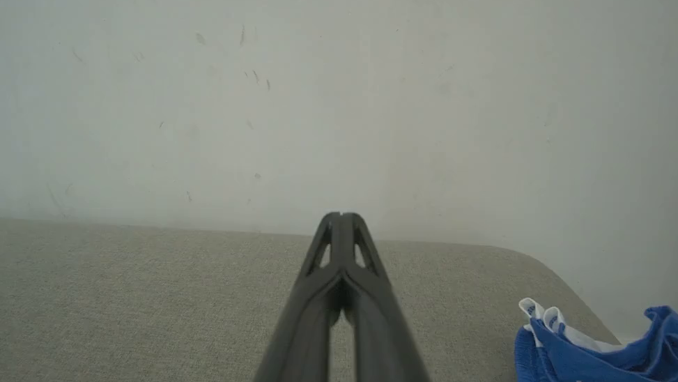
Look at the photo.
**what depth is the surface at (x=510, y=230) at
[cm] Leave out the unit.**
59.7

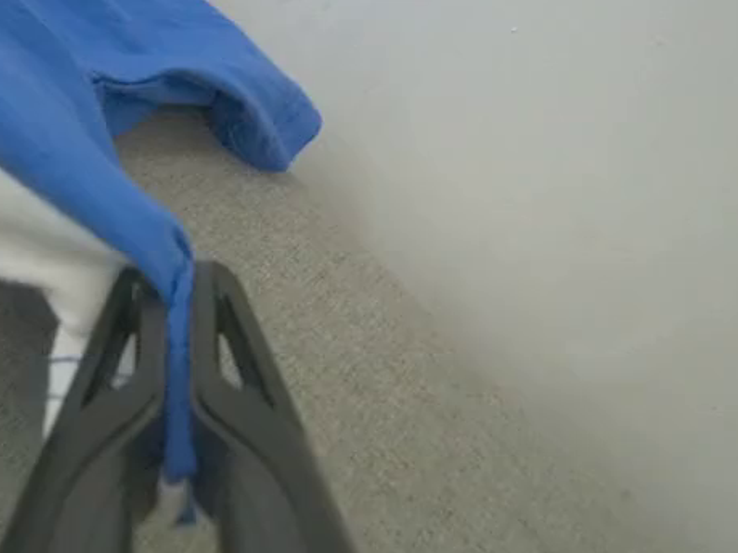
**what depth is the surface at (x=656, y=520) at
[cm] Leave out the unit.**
44.4

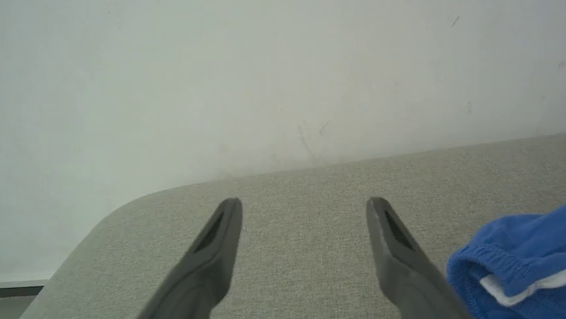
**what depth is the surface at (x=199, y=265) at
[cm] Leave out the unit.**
8.1

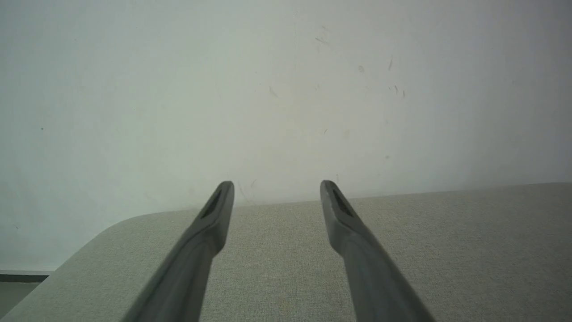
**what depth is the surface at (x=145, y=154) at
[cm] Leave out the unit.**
55.3

